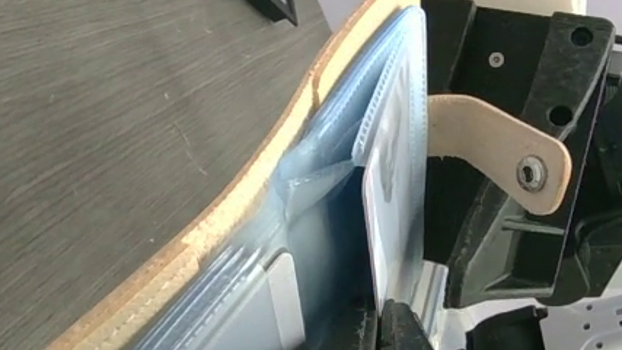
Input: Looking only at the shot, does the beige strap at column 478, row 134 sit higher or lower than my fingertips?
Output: Higher.
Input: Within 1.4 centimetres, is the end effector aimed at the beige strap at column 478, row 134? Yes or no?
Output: No.
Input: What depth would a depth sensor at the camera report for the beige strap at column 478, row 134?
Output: Approximately 18.7 centimetres.
